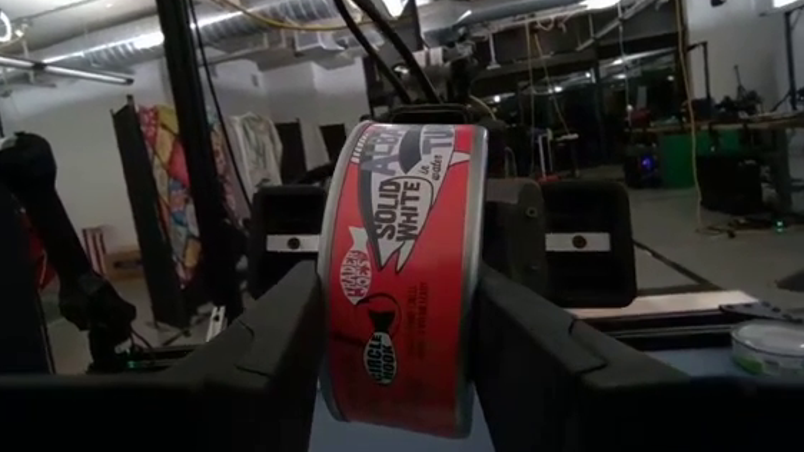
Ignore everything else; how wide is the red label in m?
Roughly 0.027 meters.
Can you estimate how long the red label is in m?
0.064 meters or so.
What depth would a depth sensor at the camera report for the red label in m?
0.092 meters, roughly.
